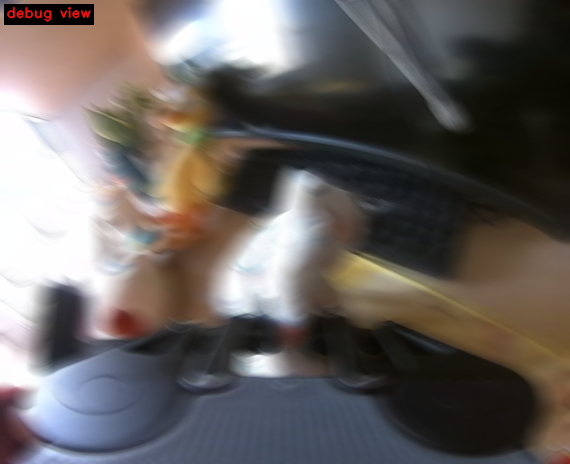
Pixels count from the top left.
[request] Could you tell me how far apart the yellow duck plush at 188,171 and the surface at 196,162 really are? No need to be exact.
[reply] Approximately 2 centimeters.
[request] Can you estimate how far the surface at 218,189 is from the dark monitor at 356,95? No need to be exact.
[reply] roughly 27 centimeters
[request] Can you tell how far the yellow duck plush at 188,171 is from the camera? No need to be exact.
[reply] Estimated at 42 centimeters.
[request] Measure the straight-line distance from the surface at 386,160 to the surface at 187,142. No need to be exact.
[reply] Looks like 34 centimeters.
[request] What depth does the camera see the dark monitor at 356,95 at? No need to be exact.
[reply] That's 24 centimeters.
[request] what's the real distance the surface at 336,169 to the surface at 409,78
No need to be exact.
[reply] Just about 18 centimeters.
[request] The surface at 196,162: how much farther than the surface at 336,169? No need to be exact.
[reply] That's about 8 centimeters.
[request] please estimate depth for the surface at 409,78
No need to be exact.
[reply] 18 centimeters from the camera.
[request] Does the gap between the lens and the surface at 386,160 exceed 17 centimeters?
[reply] Yes.
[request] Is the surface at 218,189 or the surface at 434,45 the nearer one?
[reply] The surface at 434,45, by the look of it.
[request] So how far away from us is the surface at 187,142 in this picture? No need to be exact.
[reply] Looks like 43 centimeters.
